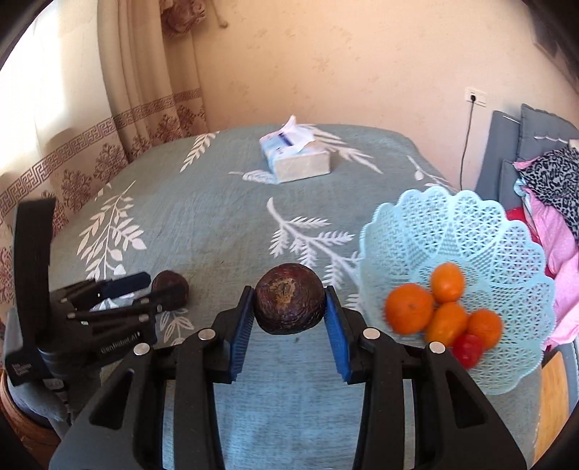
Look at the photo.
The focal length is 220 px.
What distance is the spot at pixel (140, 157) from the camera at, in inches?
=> 20.7 inches
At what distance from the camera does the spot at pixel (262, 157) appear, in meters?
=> 0.434 meters
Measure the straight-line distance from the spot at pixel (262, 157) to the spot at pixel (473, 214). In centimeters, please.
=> 38.7 centimeters
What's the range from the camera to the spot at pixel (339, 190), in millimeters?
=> 322 millimeters
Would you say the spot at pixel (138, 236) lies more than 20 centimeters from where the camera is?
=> Yes
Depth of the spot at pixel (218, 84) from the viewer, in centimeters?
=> 90.8 centimeters
